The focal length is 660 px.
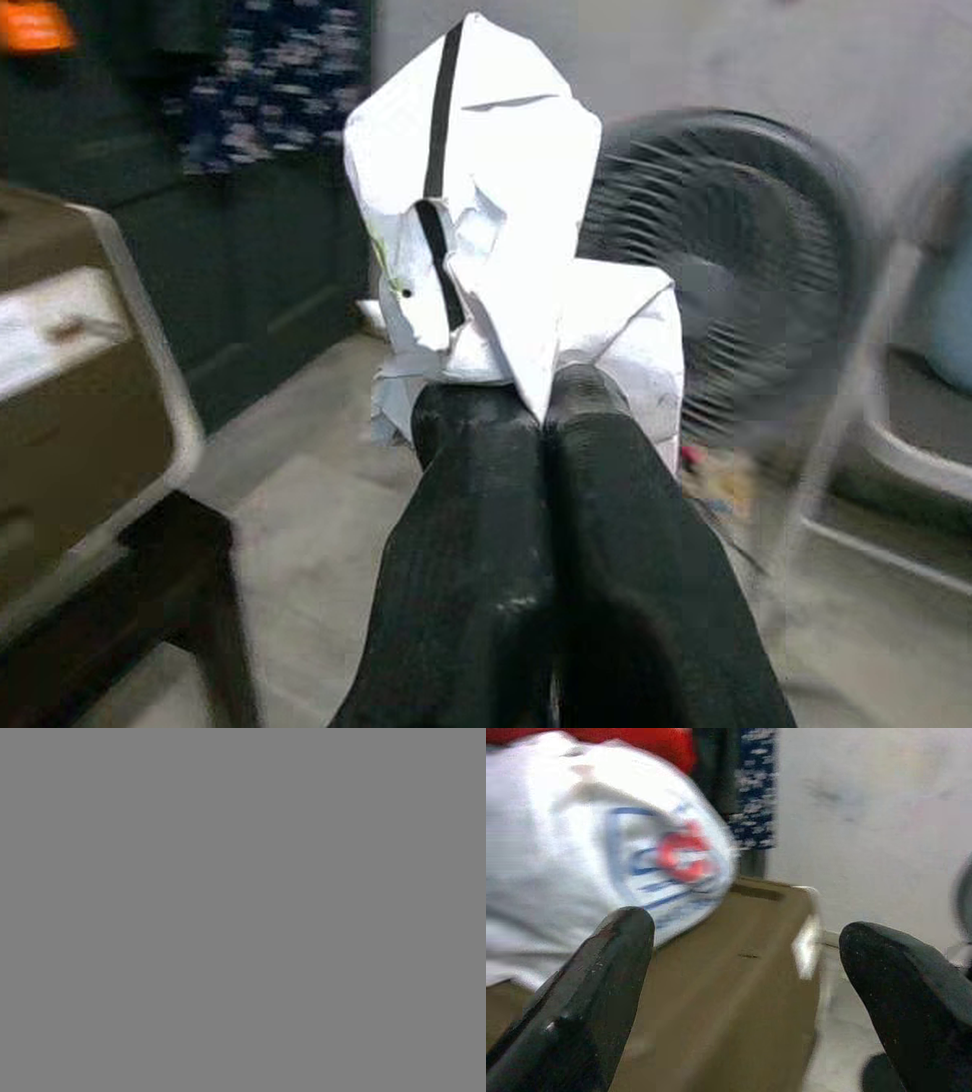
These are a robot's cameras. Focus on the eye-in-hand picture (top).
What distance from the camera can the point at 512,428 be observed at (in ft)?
0.240

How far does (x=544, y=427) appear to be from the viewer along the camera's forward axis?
0.256ft

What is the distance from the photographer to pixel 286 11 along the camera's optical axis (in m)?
1.003

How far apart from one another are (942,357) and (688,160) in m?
0.754

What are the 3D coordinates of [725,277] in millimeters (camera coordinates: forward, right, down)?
(479, 176, -63)

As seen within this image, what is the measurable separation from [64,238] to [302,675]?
686 mm

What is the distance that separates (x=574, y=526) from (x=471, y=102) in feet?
0.217

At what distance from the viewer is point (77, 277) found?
0.405m

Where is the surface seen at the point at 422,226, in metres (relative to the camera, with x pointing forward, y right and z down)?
(0.088, -0.009, -0.019)

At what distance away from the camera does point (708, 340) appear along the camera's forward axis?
501 mm

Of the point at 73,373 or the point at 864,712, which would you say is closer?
the point at 73,373

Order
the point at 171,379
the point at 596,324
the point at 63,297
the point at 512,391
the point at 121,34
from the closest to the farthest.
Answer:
the point at 512,391 → the point at 596,324 → the point at 63,297 → the point at 171,379 → the point at 121,34

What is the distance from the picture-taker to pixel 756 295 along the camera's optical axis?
1.588 feet

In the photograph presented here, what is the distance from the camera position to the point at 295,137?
1.104 meters

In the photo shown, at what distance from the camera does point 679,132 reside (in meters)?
0.464

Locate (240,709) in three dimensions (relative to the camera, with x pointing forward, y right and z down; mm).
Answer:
(691, -264, 372)

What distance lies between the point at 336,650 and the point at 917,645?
2.883 ft

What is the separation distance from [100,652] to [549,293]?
517 mm

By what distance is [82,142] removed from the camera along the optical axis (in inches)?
32.94

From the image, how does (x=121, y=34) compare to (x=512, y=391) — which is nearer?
(x=512, y=391)

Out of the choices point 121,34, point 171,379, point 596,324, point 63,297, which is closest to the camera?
point 596,324

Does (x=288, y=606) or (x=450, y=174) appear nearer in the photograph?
(x=450, y=174)
